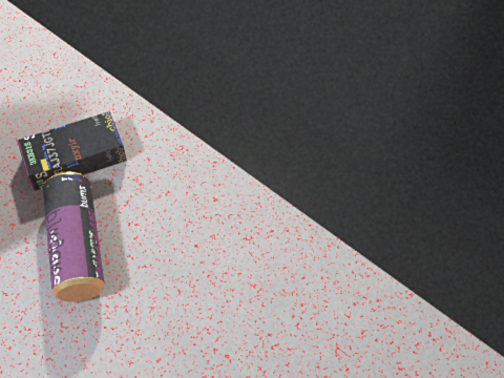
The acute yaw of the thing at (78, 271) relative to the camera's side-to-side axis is 76°.
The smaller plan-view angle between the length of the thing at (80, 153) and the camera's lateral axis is 24°.
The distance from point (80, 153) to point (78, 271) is 15.7 centimetres.
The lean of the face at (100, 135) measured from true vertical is 90°.
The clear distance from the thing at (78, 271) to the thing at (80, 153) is 1.7 centimetres.
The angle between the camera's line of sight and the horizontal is 59°.
